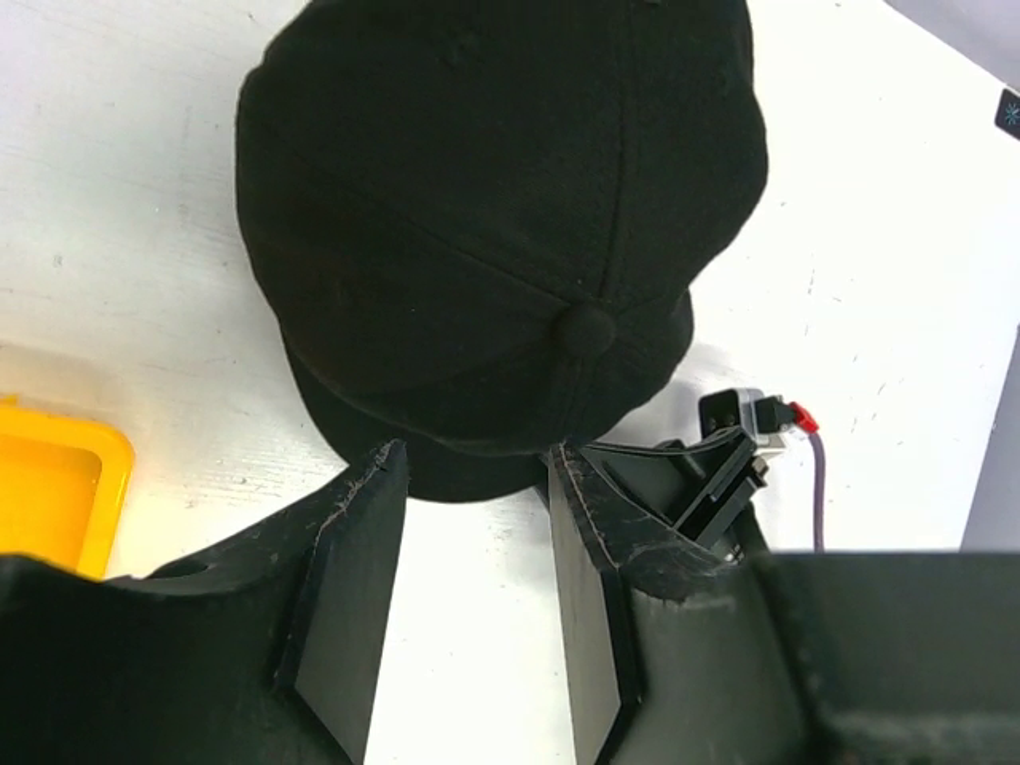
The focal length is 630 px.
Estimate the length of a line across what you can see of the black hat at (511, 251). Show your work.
Physical size ≈ 15.0 cm
Edge pixels: (249, 251), (721, 251)
Size in the image = 721 - 249 = 472 px
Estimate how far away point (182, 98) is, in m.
0.330
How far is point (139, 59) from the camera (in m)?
0.321
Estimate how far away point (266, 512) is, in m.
0.372
